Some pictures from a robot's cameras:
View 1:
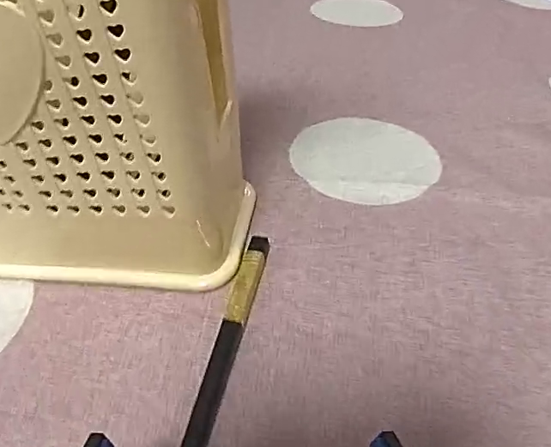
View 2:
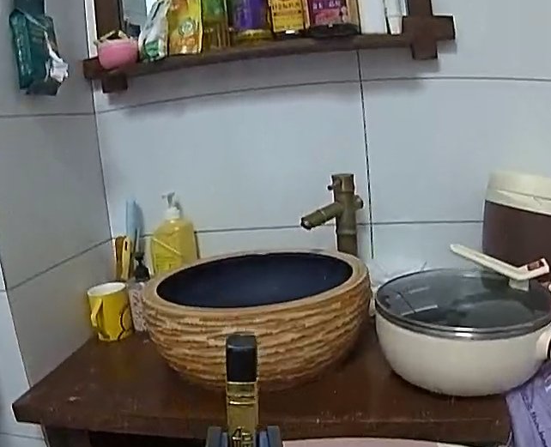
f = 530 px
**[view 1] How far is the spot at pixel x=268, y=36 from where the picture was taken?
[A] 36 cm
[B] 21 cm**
A

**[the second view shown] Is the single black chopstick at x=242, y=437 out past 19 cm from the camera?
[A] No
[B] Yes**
A

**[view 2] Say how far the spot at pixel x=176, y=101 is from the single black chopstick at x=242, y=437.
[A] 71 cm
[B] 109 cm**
B

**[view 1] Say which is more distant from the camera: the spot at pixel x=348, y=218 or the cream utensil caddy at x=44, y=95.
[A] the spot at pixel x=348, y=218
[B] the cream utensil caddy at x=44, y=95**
A

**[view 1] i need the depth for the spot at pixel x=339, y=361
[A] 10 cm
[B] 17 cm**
B

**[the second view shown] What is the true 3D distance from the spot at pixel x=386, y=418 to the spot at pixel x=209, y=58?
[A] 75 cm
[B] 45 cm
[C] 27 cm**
A

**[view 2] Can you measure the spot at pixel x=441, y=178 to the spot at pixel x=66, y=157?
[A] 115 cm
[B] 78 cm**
B

